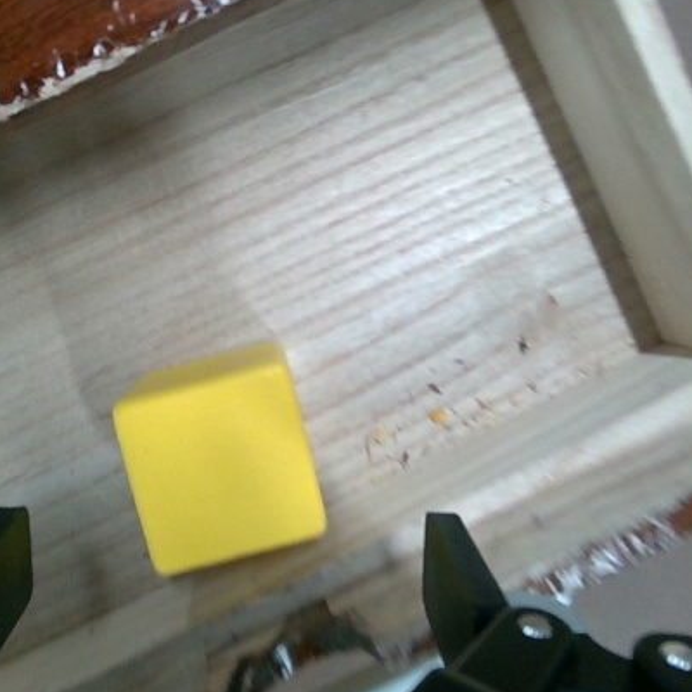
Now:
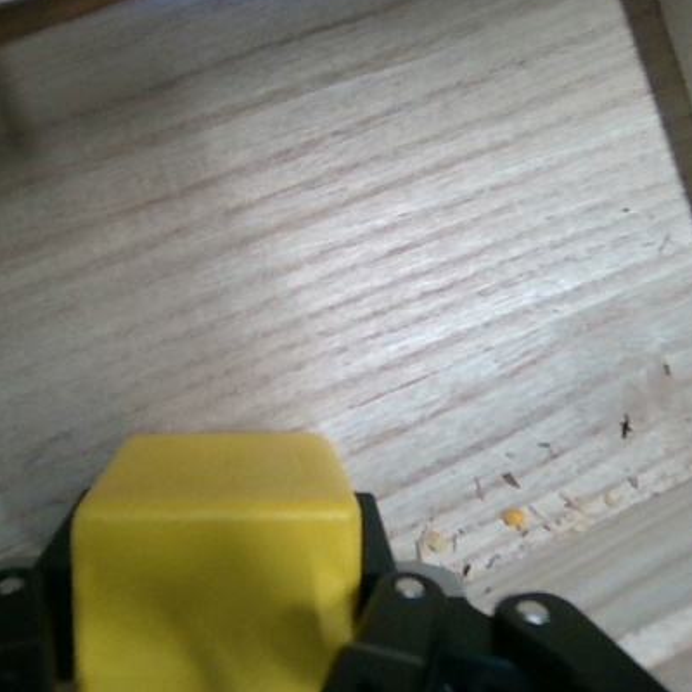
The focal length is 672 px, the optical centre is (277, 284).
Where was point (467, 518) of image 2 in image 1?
[403, 418]
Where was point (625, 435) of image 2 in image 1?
[523, 351]
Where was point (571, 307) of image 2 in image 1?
[472, 256]
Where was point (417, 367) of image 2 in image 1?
[356, 308]
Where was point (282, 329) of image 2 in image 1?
[255, 285]
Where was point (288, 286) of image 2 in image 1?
[256, 254]
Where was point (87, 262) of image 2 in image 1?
[114, 246]
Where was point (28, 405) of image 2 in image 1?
[80, 349]
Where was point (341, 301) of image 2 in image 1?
[296, 263]
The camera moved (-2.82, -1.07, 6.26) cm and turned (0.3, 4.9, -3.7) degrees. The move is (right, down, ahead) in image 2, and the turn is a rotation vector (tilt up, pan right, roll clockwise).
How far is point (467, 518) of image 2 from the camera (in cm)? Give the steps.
In image 1: (403, 418)
Lens distortion: small
Corrected for the turn = (403, 418) rotated by (-0.3, -4.9, 3.7) degrees = (336, 426)
Disparity in x = 336 - 467 = -131 px
Pixels from centre = 336 - 277 = 59 px
Depth = (focal length * move right - pixels from centre * move ahead) / disparity = (672 * (-2.82) - 59 * 6.26) / (-131) = (-1895.04 - 369.34) / (-131) = -2264.38 / (-131) = 17.3 cm
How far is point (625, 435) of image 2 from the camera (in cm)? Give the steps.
In image 1: (523, 351)
Lens distortion: small
Corrected for the turn = (523, 351) rotated by (-0.3, -4.9, 3.7) degrees = (455, 366)
Disparity in x = 455 - 625 = -170 px
Pixels from centre = 455 - 277 = 178 px
Depth = (focal length * move right - pixels from centre * move ahead) / disparity = (672 * (-2.82) - 178 * 6.26) / (-170) = (-1895.04 - 1114.28) / (-170) = -3009.32 / (-170) = 17.7 cm
